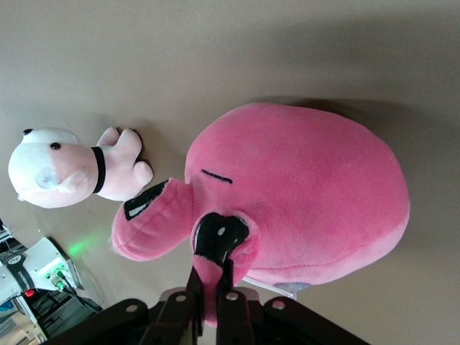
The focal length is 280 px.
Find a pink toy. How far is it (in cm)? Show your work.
Position in the image: (292, 193)
Endpoints: (123, 254), (393, 154)
Size in the image = sqrt((393 - 123)^2 + (254 - 154)^2) = 288 px
True size ≈ 20.3 cm
Distance = focal length * true size / size in the image = 280 * 20.3 / 288 = 19.7 cm
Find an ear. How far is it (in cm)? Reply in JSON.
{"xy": [79, 179], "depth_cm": 33.8}
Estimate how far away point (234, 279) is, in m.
0.15
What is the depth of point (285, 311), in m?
0.10
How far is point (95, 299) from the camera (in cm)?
105.5
